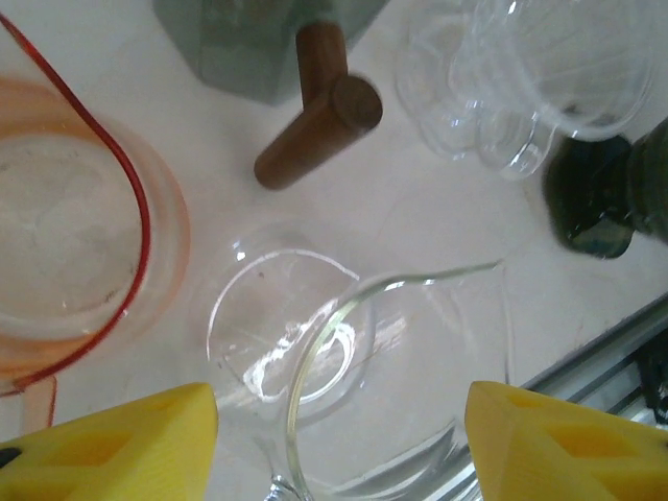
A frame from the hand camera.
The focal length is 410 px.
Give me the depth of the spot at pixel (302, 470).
216 mm
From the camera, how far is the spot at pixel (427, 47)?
244 mm
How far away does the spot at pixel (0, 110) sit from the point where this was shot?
162 mm
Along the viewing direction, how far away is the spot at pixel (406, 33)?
238 mm
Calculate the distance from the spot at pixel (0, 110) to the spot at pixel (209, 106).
81 mm
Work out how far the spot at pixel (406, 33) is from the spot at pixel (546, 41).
117 mm
